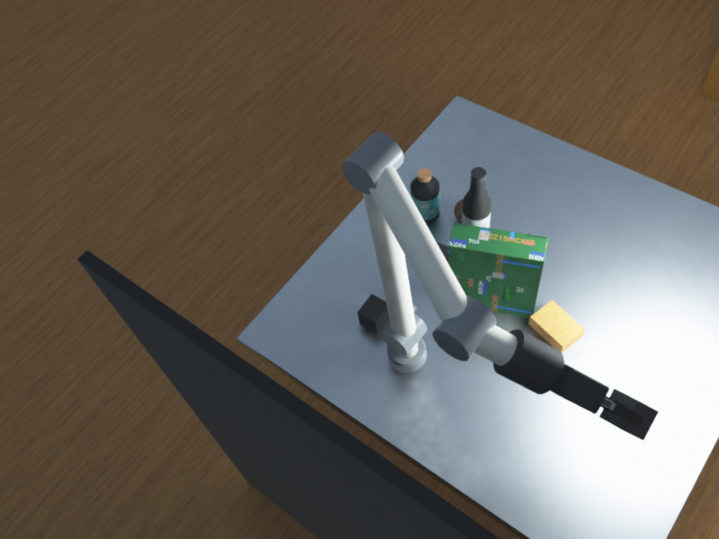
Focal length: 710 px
Query: Q: distance between the box at (556, 326) and the bottle at (426, 195)?
(1) 0.18 m
(2) 0.39 m
Result: 2
Query: Where along the depth axis is the block at (373, 313), counting from the camera?
(1) 1.46 m
(2) 2.74 m
Result: 1
Query: Identify whichever of the box at (556, 326) and point (295, 512) lies farther from the camera.
(1) the box at (556, 326)
(2) point (295, 512)
Result: 2
Query: Which is further off, the bottle at (426, 195) or point (303, 196)?
(1) point (303, 196)
(2) the bottle at (426, 195)
Result: 1
Query: what depth is point (713, 132) at
(1) 2.49 m
(2) 3.50 m
(3) 6.90 m
(4) 4.91 m
Result: 1
Query: What distance separates point (29, 455) from the camera?
(1) 5.81 m
(2) 2.08 m
(3) 1.24 m
(4) 3.48 m
Result: 2
